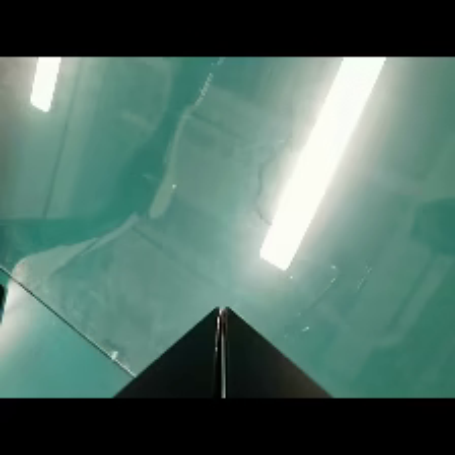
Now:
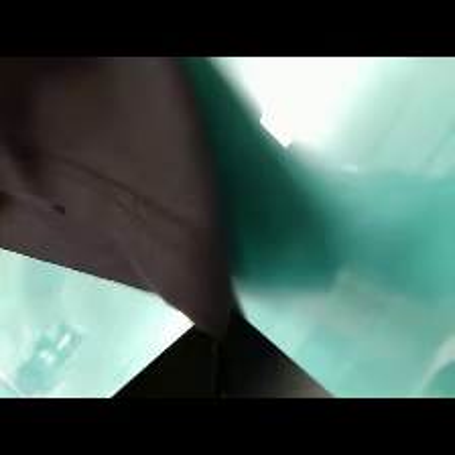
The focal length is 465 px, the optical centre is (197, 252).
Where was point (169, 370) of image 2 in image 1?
on the gripper
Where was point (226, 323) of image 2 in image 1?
on the gripper
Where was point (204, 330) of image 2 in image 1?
on the gripper
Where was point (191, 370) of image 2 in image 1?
on the gripper
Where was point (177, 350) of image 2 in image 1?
on the gripper
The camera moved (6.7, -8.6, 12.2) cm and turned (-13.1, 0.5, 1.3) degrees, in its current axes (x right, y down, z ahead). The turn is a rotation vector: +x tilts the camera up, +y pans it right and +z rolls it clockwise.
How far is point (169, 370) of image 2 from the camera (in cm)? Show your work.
Match in image 1: it moves with the camera, so can't triangulate
Depth ~ 11.5 cm
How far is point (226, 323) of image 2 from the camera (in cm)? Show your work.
Match in image 1: it moves with the camera, so can't triangulate
Depth ~ 14.9 cm
